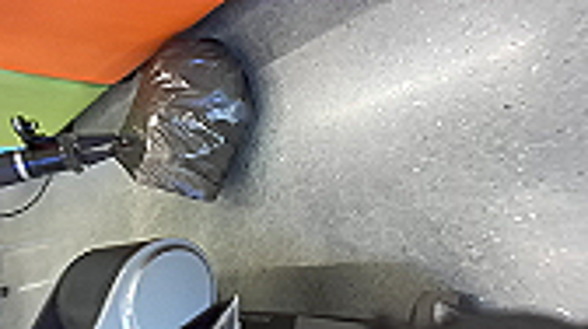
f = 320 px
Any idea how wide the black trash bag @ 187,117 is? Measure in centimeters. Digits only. 21.1
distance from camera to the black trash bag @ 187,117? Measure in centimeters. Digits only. 58.9
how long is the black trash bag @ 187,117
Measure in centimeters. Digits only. 29.7
